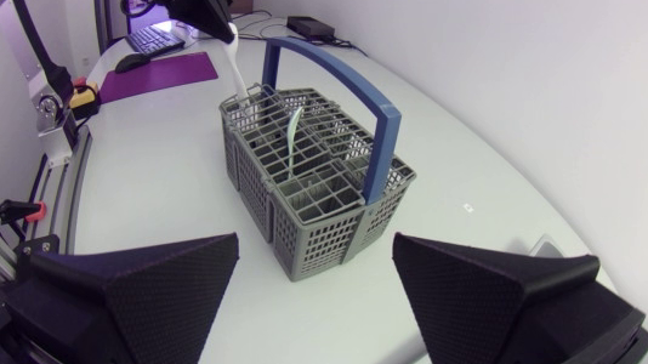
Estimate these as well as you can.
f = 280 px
> How far into the scene is the surface at 240,240, counting from the camera in cm?
33.2 cm
> How far from the camera would you say the surface at 403,358 is in cm?
25.0 cm
> Depth estimate for the surface at 438,132, please. Use cm.
61.3 cm
> Tell me the distance from the camera to the surface at 155,135. Use cm.
45.2 cm
> Which is closer: the surface at 396,206, the surface at 519,132?
the surface at 396,206
> How far back from the lens is the surface at 114,206 in cm?
32.3 cm
> The surface at 396,206 and the surface at 438,132: distance in cm?
39.1 cm
> Between the surface at 114,206 and the surface at 403,358, what's the distance in cm?
43.2 cm
